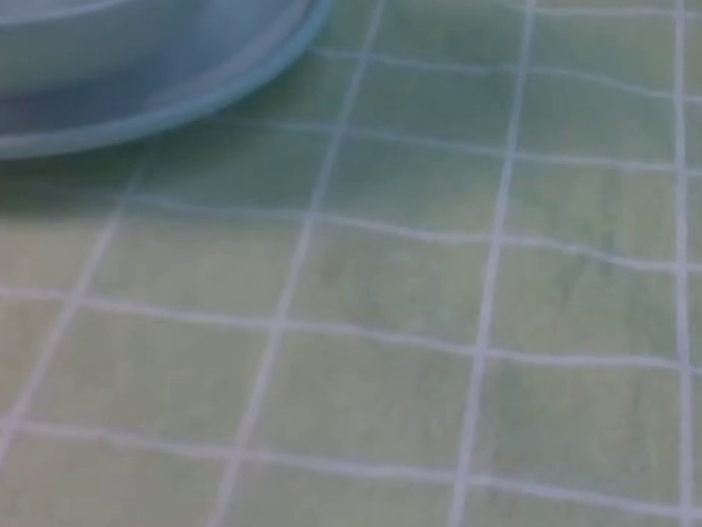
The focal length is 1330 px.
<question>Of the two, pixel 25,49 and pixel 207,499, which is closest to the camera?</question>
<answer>pixel 207,499</answer>
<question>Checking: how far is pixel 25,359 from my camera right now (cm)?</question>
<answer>30.9</answer>
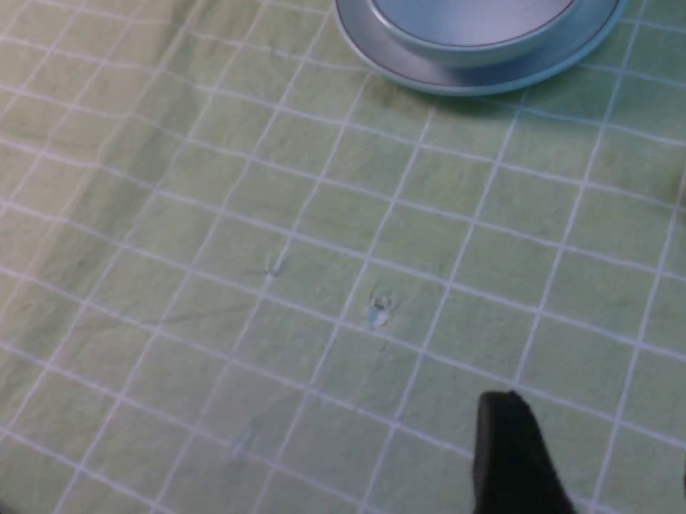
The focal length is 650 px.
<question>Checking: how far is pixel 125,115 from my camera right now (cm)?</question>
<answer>43.9</answer>
